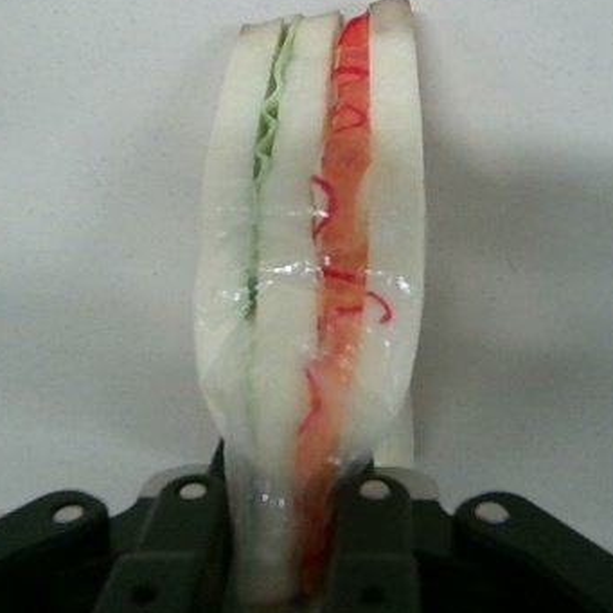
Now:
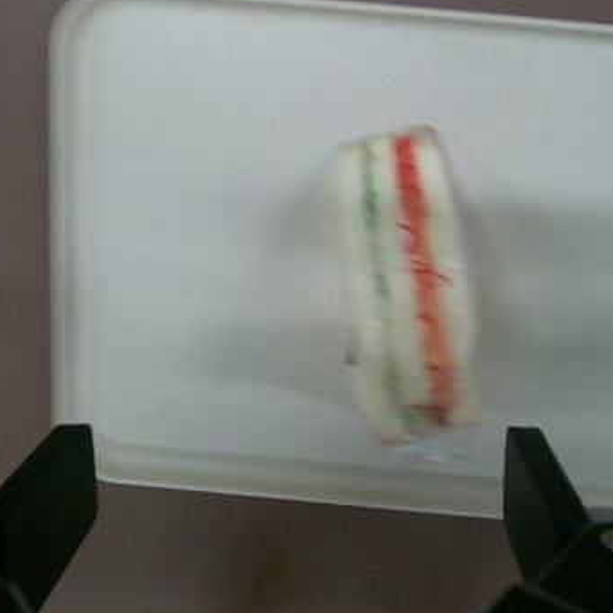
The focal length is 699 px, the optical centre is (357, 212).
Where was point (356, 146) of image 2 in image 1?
[270, 32]
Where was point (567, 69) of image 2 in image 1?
out of view
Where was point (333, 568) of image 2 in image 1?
out of view
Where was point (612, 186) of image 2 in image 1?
out of view
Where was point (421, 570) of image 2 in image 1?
out of view
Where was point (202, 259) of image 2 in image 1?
[1, 208]
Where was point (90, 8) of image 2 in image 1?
out of view
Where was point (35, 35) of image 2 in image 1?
out of view
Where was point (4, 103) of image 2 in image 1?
out of view
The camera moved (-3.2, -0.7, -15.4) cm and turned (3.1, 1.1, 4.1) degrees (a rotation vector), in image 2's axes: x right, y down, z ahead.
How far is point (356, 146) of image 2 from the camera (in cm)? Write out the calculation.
Same point in image 1: (270, 32)
Lens distortion: small
Without the rotation = (270, 32) rotated by (-3.1, -1.1, -4.1) degrees = (246, 78)
Disparity in x = 246 - 356 = -110 px
Pixels from centre = 246 - 357 = -111 px
Depth = (focal length · move right - pixels from centre · move ahead) / disparity = (699 · (-3.2) - (-111) · (-15.4)) / (-110) = (-2236.8 - 1709.4) / (-110) = -3946.2 / (-110) = 35.9 cm
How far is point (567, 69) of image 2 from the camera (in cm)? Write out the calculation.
Same point in image 1: out of view, so can't triangulate
Depth by eye ≈ 34.1 cm
